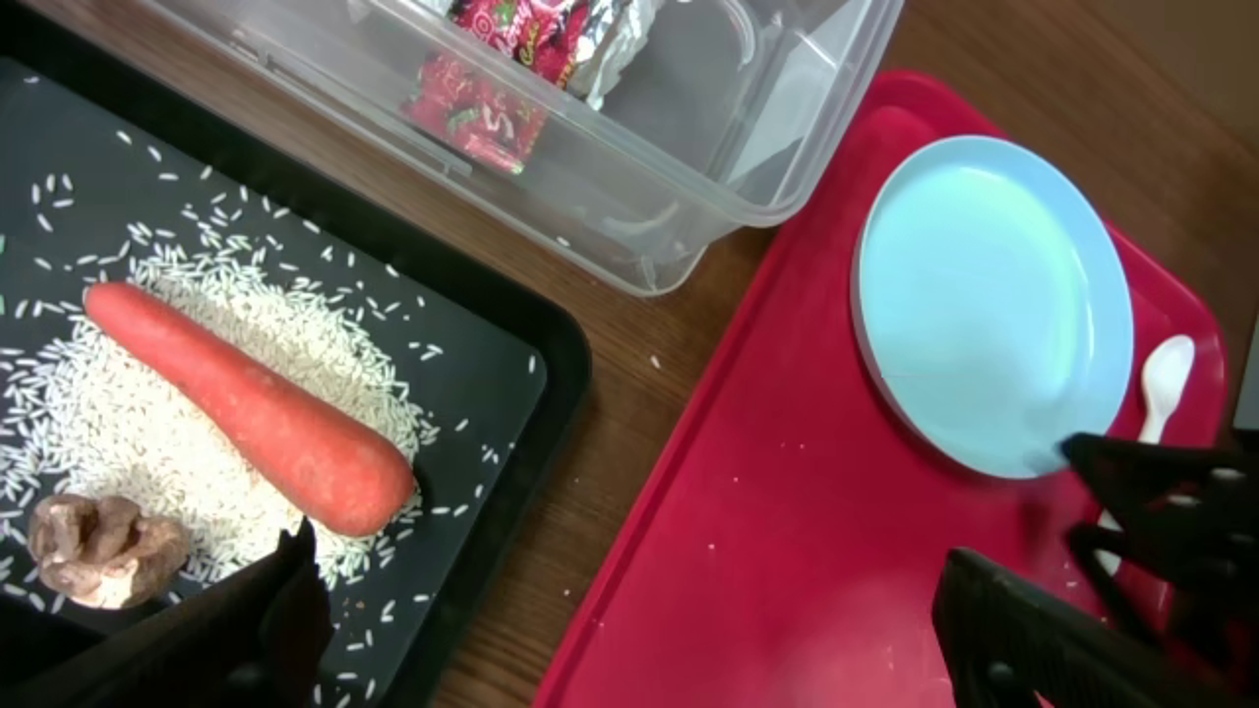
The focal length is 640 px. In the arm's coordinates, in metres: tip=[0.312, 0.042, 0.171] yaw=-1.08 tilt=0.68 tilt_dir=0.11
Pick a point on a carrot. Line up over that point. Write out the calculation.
Carrot: at (321, 455)
Where the gripper would land: (504, 505)
Error right in the image ~ -0.065 m
Error up in the image ~ 0.019 m
Image right, in the arm's axes = (cos(yaw), sin(yaw)) = (cos(-1.08), sin(-1.08)) = (0.471, -0.882)
Image up, in the arm's axes = (-sin(yaw), cos(yaw)) = (0.882, 0.471)
Move = error right * image right + error up * image up = -0.065 * (0.471, -0.882) + 0.019 * (0.882, 0.471) = (-0.014, 0.066) m
Target = tip + move = (0.312, 0.042) + (-0.014, 0.066) = (0.298, 0.108) m
Distance to move = sqrt((-0.014)**2 + 0.066**2) = 0.067 m
Lined up already (within 0.02 m)? 0.067 >= 0.02, so no
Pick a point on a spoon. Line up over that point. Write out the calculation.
Spoon: at (1165, 372)
Where the gripper would land: (504, 505)
Error right in the image ~ 0.389 m
Error up in the image ~ 0.072 m
Image right, in the arm's axes = (cos(yaw), sin(yaw)) = (cos(-1.08), sin(-1.08)) = (0.471, -0.882)
Image up, in the arm's axes = (-sin(yaw), cos(yaw)) = (0.882, 0.471)
Move = error right * image right + error up * image up = 0.389 * (0.471, -0.882) + 0.072 * (0.882, 0.471) = (0.247, -0.309) m
Target = tip + move = (0.312, 0.042) + (0.247, -0.309) = (0.559, -0.267) m
Distance to move = sqrt(0.247**2 + (-0.309)**2) = 0.396 m
Lined up already (within 0.02 m)? 0.396 >= 0.02, so no
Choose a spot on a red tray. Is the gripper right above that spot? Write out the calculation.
Red tray: at (758, 602)
Where the gripper would land: (504, 505)
Error right in the image ~ 0.119 m
Error up in the image ~ -0.047 m
Image right, in the arm's axes = (cos(yaw), sin(yaw)) = (cos(-1.08), sin(-1.08)) = (0.471, -0.882)
Image up, in the arm's axes = (-sin(yaw), cos(yaw)) = (0.882, 0.471)
Move = error right * image right + error up * image up = 0.119 * (0.471, -0.882) + (-0.047) * (0.882, 0.471) = (0.015, -0.127) m
Target = tip + move = (0.312, 0.042) + (0.015, -0.127) = (0.327, -0.085) m
Distance to move = sqrt(0.015**2 + (-0.127)**2) = 0.128 m
Lined up (within 0.02 m)? 0.128 >= 0.02, so no
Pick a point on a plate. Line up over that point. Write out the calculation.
Plate: at (990, 286)
Where the gripper would land: (504, 505)
Error right in the image ~ 0.265 m
Error up in the image ~ 0.117 m
Image right, in the arm's axes = (cos(yaw), sin(yaw)) = (cos(-1.08), sin(-1.08)) = (0.471, -0.882)
Image up, in the arm's axes = (-sin(yaw), cos(yaw)) = (0.882, 0.471)
Move = error right * image right + error up * image up = 0.265 * (0.471, -0.882) + 0.117 * (0.882, 0.471) = (0.228, -0.179) m
Target = tip + move = (0.312, 0.042) + (0.228, -0.179) = (0.540, -0.137) m
Distance to move = sqrt(0.228**2 + (-0.179)**2) = 0.290 m
Lined up already (within 0.02 m)? 0.290 >= 0.02, so no
